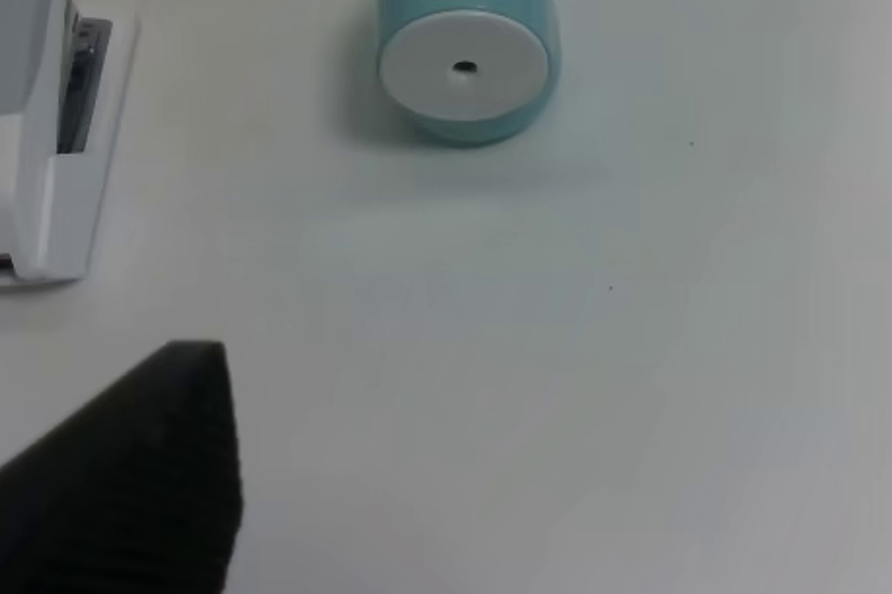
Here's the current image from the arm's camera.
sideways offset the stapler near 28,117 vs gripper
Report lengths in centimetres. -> For the stapler near 28,117: 19.3 cm to the left.
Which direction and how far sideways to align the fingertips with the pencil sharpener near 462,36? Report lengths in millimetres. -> Probably 49 mm to the left.
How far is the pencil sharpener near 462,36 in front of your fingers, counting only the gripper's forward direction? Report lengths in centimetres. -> 27.8 cm along the approach axis.
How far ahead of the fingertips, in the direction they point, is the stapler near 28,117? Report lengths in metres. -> Approximately 0.268 m.
